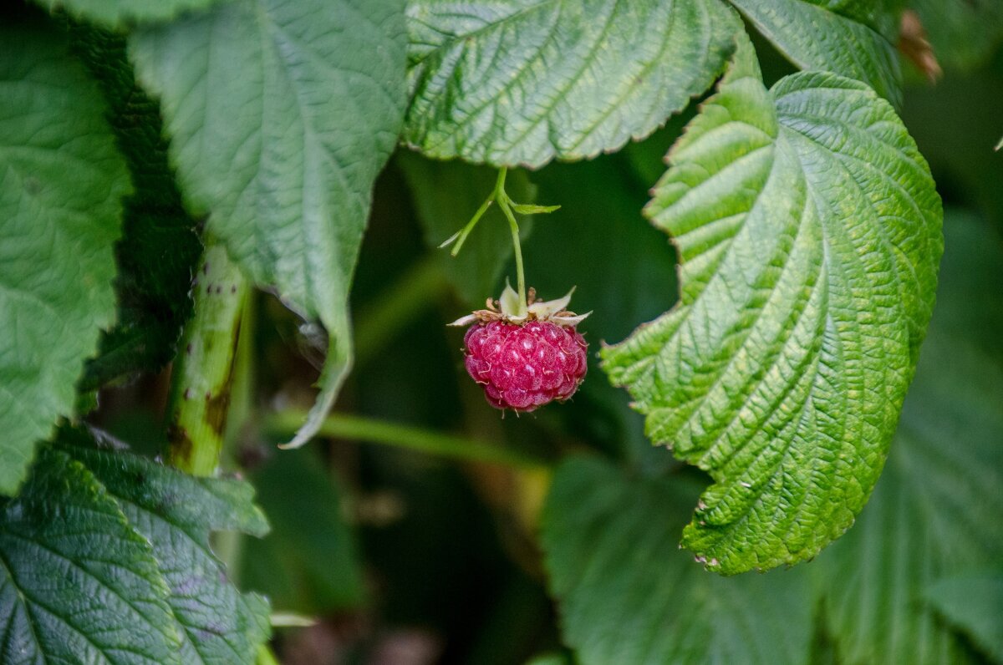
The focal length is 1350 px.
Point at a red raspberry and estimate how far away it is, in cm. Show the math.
Position in the image: (526, 362)
Edges: (465, 358), (586, 366)
Apparent span = sqrt((586 - 465)^2 + (366 - 358)^2) = 121 px
Actual span ≈ 1.7 cm
Distance = focal length * actual span / apparent span = 1350 * 1.7 / 121 = 19.0 cm
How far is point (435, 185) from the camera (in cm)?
21.4
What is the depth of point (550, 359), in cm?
19.1
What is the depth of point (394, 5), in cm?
16.8
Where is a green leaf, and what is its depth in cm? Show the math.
Position in the image: (787, 310)
Edges: (756, 566), (816, 73)
Apparent span = sqrt((816 - 756)^2 + (566 - 73)^2) = 497 px
Actual span ≈ 6.4 cm
Distance = focal length * actual span / apparent span = 1350 * 6.4 / 497 = 17.4 cm
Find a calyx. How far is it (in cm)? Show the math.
Position in the image: (523, 310)
Edges: (450, 324), (591, 312)
Apparent span = sqrt((591 - 450)^2 + (324 - 312)^2) = 142 px
Actual span ≈ 2.0 cm
Distance = focal length * actual span / apparent span = 1350 * 2.0 / 142 = 19.0 cm
